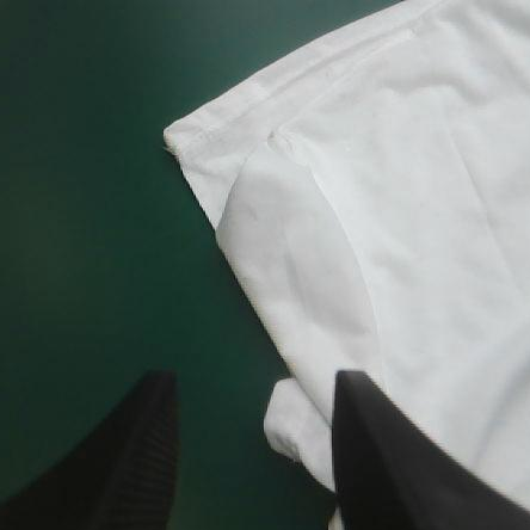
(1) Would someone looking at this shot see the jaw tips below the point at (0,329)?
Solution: Yes.
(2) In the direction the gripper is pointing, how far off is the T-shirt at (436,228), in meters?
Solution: The approach-axis offset between the TCP and the T-shirt at (436,228) is 0.226 m.
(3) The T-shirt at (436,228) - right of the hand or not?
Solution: Yes.
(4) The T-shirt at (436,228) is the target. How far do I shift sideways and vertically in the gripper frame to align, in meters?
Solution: The alignment correction needed for the T-shirt at (436,228) in gripper coordinates is 0.107 m to the right and 0.034 m down.
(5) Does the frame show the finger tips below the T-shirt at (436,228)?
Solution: Yes.
